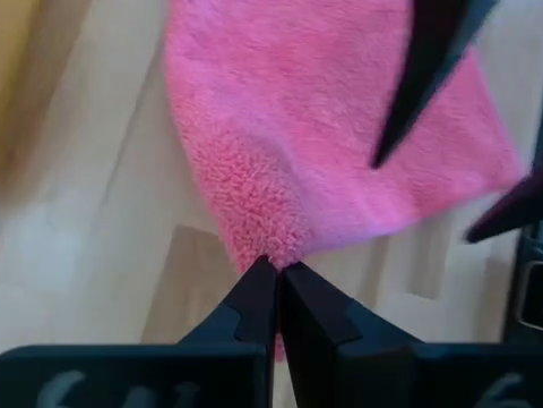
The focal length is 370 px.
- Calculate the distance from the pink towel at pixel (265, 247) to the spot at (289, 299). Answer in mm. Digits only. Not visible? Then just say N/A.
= 31
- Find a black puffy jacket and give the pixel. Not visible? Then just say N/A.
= N/A
